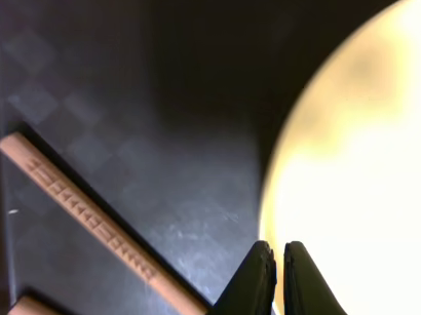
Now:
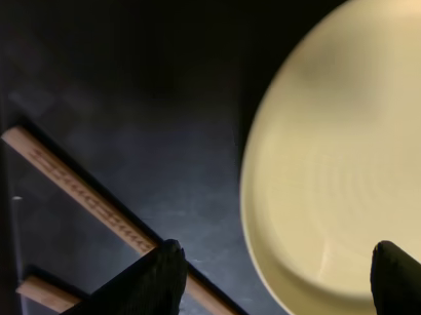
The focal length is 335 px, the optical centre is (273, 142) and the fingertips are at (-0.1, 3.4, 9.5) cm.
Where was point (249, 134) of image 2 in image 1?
[269, 162]
